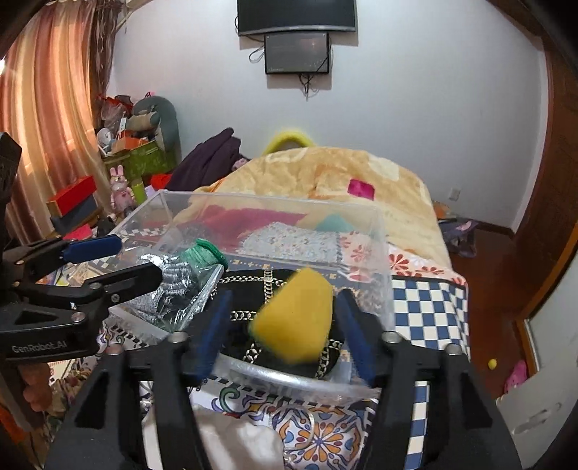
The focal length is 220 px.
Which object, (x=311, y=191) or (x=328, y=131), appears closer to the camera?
(x=311, y=191)

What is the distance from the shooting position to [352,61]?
0.991m

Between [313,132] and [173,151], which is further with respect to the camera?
[173,151]

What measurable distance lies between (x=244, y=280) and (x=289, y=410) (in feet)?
0.371

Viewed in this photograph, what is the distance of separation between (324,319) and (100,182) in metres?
1.892

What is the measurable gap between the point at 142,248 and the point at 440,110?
1662 mm

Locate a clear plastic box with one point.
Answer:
(383, 231)

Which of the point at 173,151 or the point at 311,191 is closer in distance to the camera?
the point at 311,191

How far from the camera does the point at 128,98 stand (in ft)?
4.079

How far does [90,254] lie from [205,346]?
14.8 centimetres

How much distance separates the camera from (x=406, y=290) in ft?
0.671

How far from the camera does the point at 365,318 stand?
8.9cm

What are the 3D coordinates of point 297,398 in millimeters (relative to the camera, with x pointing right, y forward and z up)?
(11, 132, -114)

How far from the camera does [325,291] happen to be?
14.2 cm

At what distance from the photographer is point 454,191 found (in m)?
1.299

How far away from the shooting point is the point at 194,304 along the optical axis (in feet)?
0.531

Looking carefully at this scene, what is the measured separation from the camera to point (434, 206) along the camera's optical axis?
1.208 metres

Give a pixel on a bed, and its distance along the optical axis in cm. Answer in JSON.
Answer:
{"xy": [430, 300], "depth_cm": 18.9}

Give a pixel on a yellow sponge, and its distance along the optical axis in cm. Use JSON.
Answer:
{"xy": [294, 318], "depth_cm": 12.0}

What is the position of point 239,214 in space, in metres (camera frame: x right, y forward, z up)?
(-0.046, 0.237, 0.027)
